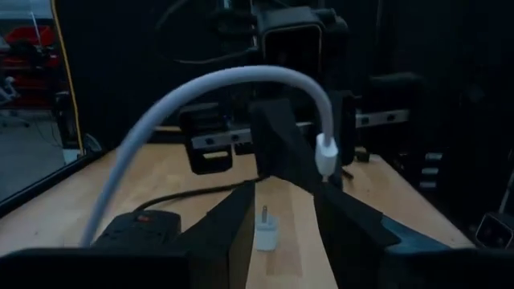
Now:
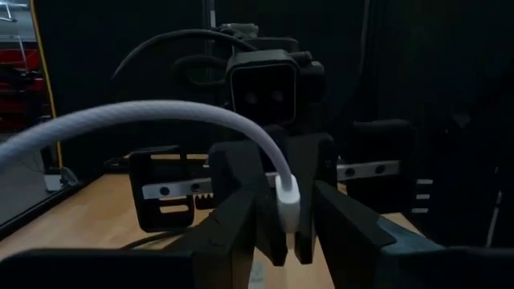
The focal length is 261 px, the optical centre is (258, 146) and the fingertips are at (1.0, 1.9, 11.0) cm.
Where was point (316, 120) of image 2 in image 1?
[333, 74]
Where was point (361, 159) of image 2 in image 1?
[374, 109]
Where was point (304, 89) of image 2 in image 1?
[328, 47]
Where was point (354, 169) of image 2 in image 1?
[368, 118]
